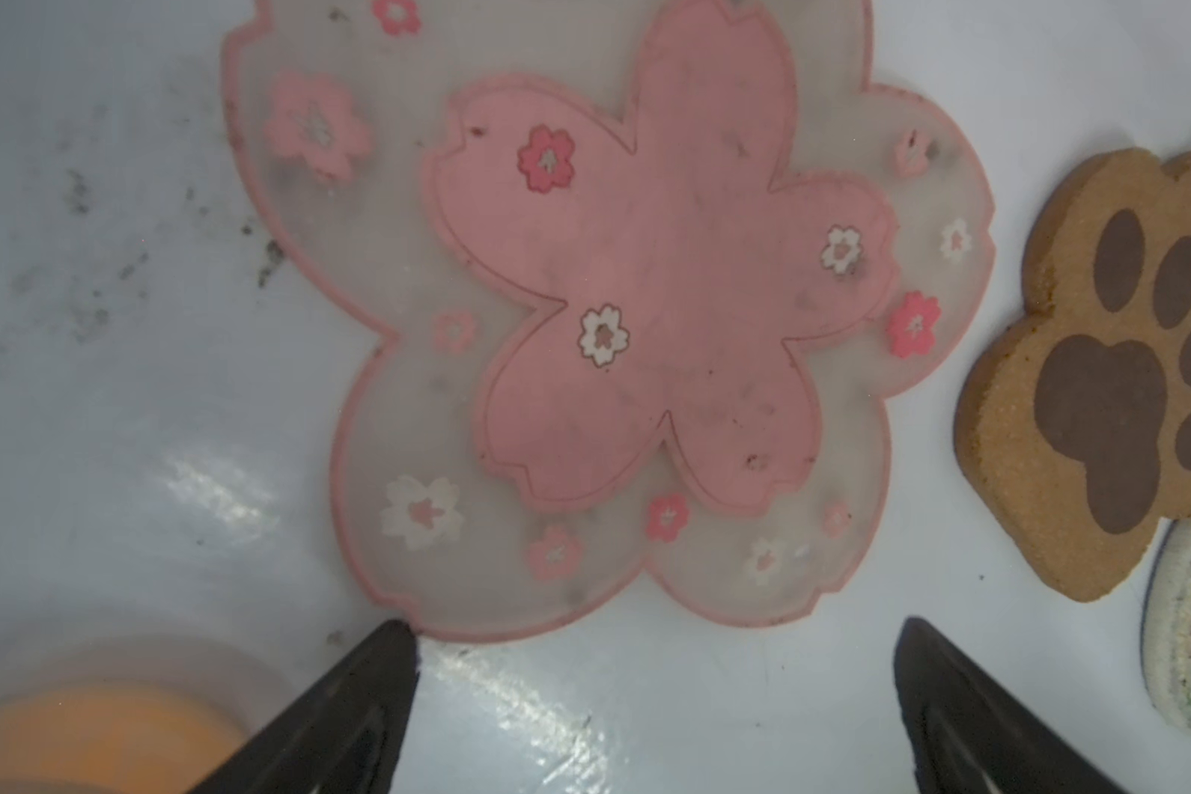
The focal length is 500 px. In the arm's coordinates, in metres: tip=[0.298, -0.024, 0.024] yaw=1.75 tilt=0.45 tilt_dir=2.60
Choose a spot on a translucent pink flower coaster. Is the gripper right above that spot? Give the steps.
Translucent pink flower coaster: at (591, 165)
Spot straight below the gripper: (627, 602)
Error right in the image ≈ -0.007 m
Error up in the image ≈ 0.085 m
Image right, in the arm's axes = (cos(yaw), sin(yaw)) = (cos(1.75), sin(1.75)) = (-0.178, 0.984)
Image up, in the arm's axes = (-sin(yaw), cos(yaw)) = (-0.984, -0.178)
Move = error right × image right + error up × image up = -0.007 × (-0.178, 0.984) + 0.085 × (-0.984, -0.178) = (-0.082, -0.022) m
Target = tip + move = (0.298, -0.024) + (-0.082, -0.022) = (0.216, -0.046) m
Distance to move = √((-0.082)² + (-0.022)²) = 0.085 m
Lined up (within 0.02 m)? 0.085 ≥ 0.02, so no
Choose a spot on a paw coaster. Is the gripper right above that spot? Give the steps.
Paw coaster: at (1105, 421)
Spot straight below the gripper: (627, 602)
Error right in the image ≈ 0.139 m
Error up in the image ≈ 0.029 m
Image right, in the arm's axes = (cos(yaw), sin(yaw)) = (cos(1.75), sin(1.75)) = (-0.178, 0.984)
Image up, in the arm's axes = (-sin(yaw), cos(yaw)) = (-0.984, -0.178)
Move = error right × image right + error up × image up = 0.139 × (-0.178, 0.984) + 0.029 × (-0.984, -0.178) = (-0.053, 0.132) m
Target = tip + move = (0.298, -0.024) + (-0.053, 0.132) = (0.245, 0.108) m
Distance to move = √((-0.053)² + 0.132²) = 0.142 m
Lined up (within 0.02 m)? 0.142 ≥ 0.02, so no
